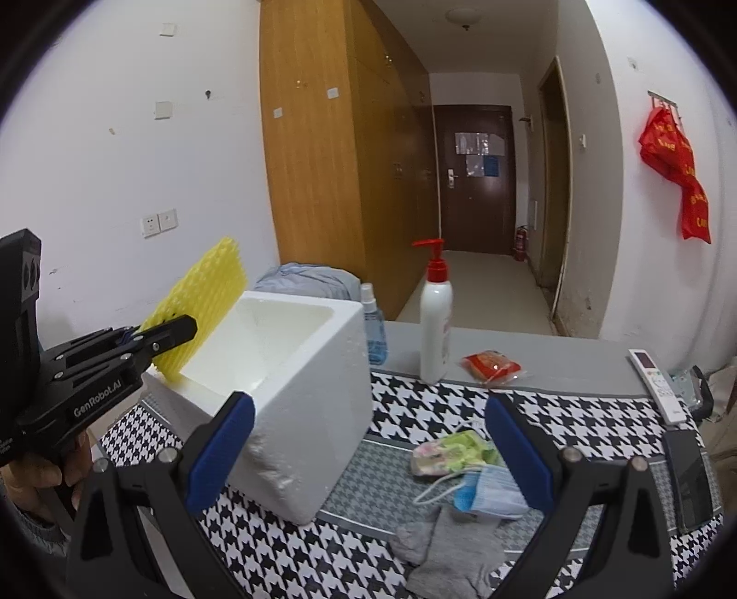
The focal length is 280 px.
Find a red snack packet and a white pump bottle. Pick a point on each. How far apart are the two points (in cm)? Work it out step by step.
Red snack packet: at (491, 364), depth ~ 37.3 cm
White pump bottle: at (435, 323), depth ~ 34.3 cm
Offset across the image ~ 11.0 cm
Depth offset = 37.3 - 34.3 = 3.0 cm
Straight-line distance = sqrt(offset across the image**2 + depth offset**2) = sqrt(11.0**2 + 3.0**2) = 11.4 cm
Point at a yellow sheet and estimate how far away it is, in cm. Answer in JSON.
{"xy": [203, 300], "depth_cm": 18.1}
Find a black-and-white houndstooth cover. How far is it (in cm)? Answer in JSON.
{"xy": [576, 424], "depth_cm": 26.8}
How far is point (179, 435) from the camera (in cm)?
23.0
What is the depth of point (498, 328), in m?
1.87
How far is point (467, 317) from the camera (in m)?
2.05
